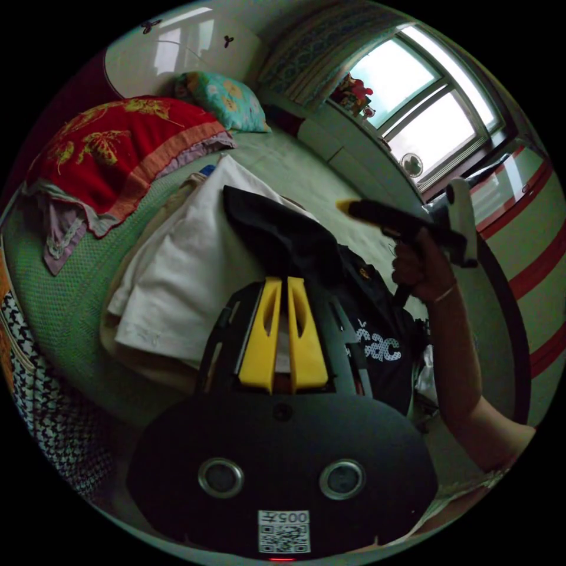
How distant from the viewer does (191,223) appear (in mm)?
173

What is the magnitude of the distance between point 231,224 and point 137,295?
15.0 cm

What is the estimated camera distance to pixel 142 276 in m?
0.137

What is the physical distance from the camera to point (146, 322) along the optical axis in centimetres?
12.7

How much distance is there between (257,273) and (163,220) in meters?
0.161

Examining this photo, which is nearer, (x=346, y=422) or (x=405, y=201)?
(x=346, y=422)

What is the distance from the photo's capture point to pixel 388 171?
3.917 feet

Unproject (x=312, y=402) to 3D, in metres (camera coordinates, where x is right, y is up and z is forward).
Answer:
(0.010, -0.040, 0.049)

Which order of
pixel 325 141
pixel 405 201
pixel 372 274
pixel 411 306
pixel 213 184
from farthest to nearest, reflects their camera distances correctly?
pixel 405 201 > pixel 325 141 > pixel 411 306 > pixel 372 274 > pixel 213 184

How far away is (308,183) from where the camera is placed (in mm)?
704

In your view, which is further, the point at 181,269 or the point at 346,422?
the point at 181,269

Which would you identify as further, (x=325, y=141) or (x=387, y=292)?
(x=325, y=141)

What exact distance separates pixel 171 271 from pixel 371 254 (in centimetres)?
80.7

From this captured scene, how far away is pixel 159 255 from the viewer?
15.1 cm

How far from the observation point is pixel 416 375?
0.502 m

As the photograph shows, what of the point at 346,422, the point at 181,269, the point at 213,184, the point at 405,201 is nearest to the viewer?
the point at 346,422

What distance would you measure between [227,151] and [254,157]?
13.0 centimetres

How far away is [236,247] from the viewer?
0.702 feet

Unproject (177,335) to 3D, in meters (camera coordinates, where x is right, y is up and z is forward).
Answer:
(-0.113, -0.052, 0.148)

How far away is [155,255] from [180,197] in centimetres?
13.2

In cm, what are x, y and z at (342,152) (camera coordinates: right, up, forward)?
(53.5, 124.5, 118.4)

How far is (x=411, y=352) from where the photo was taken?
532 millimetres

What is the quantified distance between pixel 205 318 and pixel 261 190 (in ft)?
0.848
